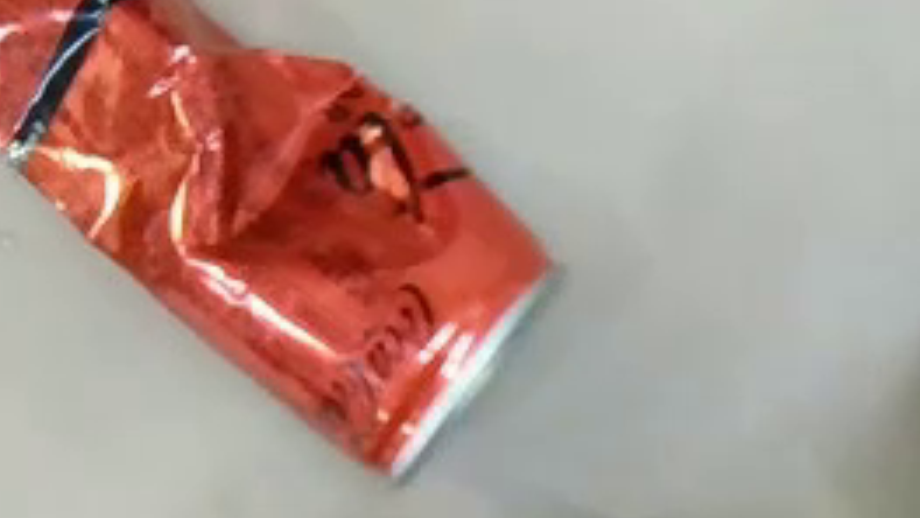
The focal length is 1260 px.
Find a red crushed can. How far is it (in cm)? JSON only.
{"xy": [239, 180], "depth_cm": 21.7}
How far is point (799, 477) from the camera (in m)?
0.241
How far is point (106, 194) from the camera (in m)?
0.221
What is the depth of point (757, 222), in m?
0.247
